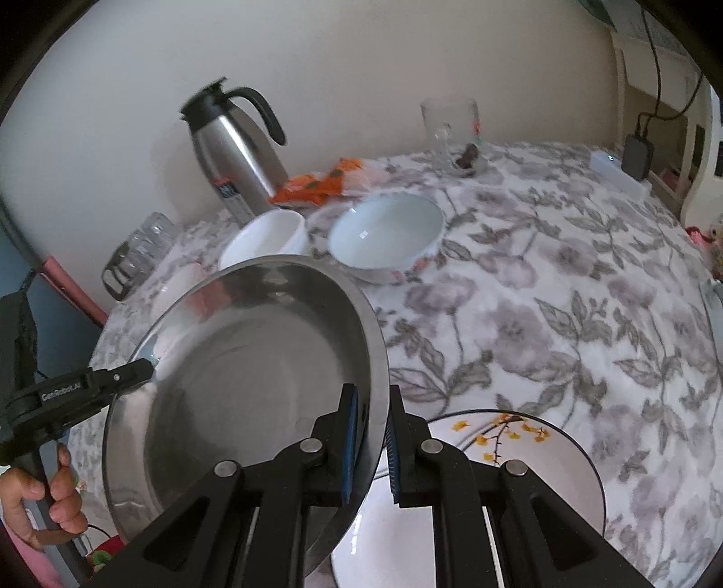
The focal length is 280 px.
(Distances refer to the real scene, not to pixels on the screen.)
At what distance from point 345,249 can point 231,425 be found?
0.195m

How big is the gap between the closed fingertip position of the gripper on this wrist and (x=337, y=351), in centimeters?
4.1

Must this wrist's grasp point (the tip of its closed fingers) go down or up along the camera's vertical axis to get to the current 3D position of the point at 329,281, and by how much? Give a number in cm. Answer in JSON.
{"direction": "up", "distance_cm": 5.9}

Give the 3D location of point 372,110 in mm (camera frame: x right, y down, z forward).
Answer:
(10, -389, 412)

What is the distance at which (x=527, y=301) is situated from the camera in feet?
0.726

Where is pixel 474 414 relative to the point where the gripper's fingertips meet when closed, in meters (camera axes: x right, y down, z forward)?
(0.069, 0.025, 0.034)

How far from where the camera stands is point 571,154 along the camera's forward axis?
32.6 cm

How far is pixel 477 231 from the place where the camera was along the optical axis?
11.20 inches

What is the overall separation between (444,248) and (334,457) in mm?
259

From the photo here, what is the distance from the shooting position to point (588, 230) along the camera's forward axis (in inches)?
9.35

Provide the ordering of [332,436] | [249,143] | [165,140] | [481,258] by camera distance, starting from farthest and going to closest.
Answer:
[165,140] → [249,143] → [481,258] → [332,436]

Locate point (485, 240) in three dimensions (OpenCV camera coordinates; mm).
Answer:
(130, -85, 274)

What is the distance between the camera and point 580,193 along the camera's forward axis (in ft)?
0.889

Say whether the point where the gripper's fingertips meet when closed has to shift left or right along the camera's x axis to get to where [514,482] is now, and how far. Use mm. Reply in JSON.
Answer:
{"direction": "right", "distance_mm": 39}

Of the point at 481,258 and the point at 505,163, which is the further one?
the point at 505,163

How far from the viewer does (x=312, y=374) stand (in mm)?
161

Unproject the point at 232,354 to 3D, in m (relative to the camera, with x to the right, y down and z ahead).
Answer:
(-0.100, 0.027, 0.190)

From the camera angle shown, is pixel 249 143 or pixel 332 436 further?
pixel 249 143

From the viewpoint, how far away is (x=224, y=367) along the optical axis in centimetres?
18.7

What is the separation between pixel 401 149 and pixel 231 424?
0.537 meters

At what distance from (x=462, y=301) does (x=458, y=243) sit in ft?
0.255

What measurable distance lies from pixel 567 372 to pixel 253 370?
23.8 cm

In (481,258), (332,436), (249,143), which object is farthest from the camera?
(249,143)

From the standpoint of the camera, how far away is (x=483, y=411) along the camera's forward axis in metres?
0.162

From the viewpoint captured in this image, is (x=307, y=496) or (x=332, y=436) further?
(x=332, y=436)

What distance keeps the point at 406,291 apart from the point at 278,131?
0.314 m

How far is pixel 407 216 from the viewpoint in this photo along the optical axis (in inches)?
11.05
